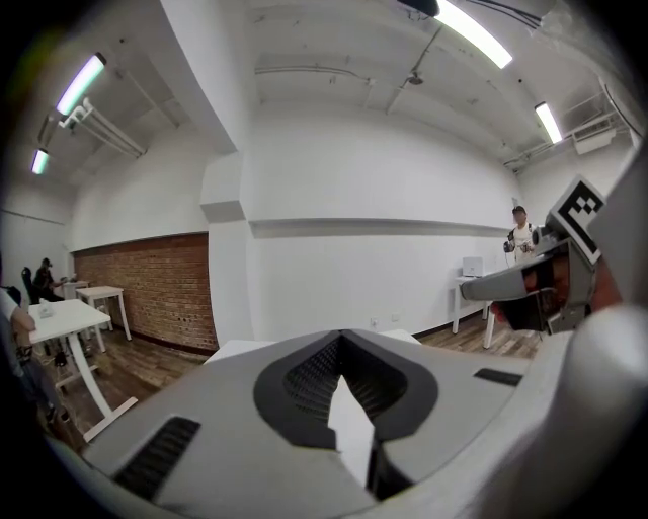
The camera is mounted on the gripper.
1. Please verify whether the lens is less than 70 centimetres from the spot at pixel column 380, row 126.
No.
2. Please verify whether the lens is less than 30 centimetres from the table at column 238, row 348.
No.
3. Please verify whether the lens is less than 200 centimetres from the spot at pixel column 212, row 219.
Yes.
